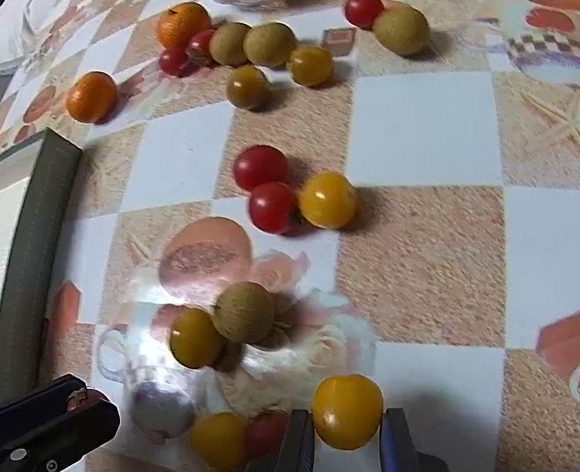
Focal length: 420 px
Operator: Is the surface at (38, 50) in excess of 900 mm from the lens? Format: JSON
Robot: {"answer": false}
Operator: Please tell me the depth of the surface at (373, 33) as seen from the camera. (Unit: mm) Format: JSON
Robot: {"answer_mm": 208}
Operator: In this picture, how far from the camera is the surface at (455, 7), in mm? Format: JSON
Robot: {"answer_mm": 195}
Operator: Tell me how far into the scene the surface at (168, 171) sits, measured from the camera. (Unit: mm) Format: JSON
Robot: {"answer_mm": 225}
